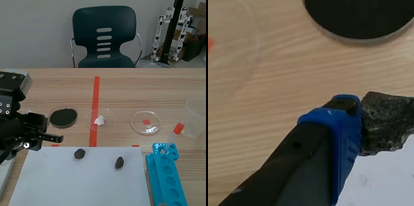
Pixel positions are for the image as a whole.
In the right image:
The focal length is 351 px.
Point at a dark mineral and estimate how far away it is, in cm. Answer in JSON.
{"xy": [387, 122], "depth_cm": 13.2}
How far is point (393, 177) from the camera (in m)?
0.223
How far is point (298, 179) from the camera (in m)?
0.088
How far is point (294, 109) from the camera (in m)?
0.234
